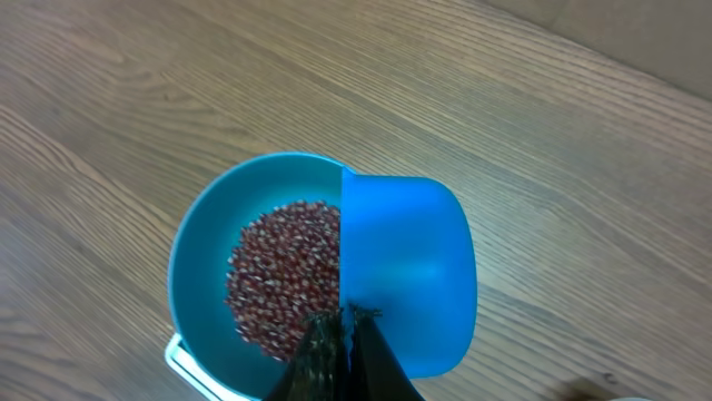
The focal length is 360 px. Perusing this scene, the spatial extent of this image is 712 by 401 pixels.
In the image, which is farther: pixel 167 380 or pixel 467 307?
pixel 167 380

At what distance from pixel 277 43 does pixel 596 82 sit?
0.335 metres

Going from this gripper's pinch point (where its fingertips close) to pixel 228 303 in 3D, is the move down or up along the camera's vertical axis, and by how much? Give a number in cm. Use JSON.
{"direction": "down", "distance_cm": 5.0}

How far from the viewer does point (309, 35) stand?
39.9 cm

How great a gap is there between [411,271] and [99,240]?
0.390 m

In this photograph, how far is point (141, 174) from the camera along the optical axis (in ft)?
1.259

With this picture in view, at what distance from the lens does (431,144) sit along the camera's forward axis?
0.359 m

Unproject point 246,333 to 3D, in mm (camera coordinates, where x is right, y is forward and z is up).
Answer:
(-83, 282, -105)

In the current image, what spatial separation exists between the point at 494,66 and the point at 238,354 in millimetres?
356

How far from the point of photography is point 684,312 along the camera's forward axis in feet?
0.998

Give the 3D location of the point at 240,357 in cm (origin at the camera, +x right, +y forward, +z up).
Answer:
(-8.3, 26.4, -11.6)

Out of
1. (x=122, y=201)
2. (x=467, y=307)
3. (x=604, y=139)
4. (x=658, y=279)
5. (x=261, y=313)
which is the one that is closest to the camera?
(x=467, y=307)

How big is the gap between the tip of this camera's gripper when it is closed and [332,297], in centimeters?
19.0

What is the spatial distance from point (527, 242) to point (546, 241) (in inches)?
0.66

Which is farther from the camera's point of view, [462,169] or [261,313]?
[462,169]

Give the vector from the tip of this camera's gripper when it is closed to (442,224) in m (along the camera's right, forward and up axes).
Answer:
(0.027, 0.015, 0.027)

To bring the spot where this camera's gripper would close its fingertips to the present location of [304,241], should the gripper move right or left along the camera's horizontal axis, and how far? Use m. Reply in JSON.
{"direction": "left", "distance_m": 0.040}

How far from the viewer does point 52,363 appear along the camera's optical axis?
0.350m

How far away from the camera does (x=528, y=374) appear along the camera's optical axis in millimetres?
306

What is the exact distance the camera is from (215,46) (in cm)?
40.9

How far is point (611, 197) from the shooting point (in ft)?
1.083

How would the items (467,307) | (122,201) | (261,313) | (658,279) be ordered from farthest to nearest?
(122,201)
(658,279)
(261,313)
(467,307)

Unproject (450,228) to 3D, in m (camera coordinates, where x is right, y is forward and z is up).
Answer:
(0.029, 0.109, -0.009)

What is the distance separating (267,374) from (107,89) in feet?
1.210

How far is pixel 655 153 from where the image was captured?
0.335m

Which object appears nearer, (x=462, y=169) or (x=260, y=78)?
(x=462, y=169)

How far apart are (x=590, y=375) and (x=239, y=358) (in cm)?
28.7
